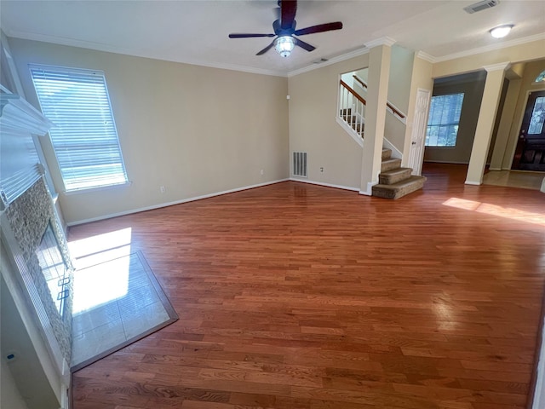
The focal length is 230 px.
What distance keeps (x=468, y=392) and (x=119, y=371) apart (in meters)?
1.89

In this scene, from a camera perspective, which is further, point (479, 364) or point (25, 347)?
point (479, 364)

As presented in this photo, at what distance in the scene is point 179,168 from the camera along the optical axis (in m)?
4.45

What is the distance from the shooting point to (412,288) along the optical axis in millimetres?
1917

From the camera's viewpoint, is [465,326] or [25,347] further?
[465,326]

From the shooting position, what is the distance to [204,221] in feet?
11.8

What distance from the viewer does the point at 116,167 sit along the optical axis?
380 cm

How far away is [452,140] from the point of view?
8.04m

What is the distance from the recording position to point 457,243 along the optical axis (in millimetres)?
2611

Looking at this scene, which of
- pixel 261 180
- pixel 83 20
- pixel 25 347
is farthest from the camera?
pixel 261 180

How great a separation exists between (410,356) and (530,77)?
8806 millimetres

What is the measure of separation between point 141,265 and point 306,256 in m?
1.75

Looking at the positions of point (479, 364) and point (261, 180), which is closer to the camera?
point (479, 364)

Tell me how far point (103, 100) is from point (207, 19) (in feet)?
6.74

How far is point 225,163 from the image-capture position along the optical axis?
5.07 metres

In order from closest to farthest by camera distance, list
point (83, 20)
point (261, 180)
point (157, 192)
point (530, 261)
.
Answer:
point (530, 261) → point (83, 20) → point (157, 192) → point (261, 180)

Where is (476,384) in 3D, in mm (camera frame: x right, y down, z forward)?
(1054, 931, 1185)

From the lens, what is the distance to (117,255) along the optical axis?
2.65 m

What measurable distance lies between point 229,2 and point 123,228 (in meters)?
3.22

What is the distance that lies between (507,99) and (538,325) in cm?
793

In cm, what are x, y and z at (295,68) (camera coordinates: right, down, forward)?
(51, -308, 520)

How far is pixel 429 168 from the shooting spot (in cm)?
744

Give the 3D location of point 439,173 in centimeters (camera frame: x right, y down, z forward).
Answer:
(476, -89, 653)
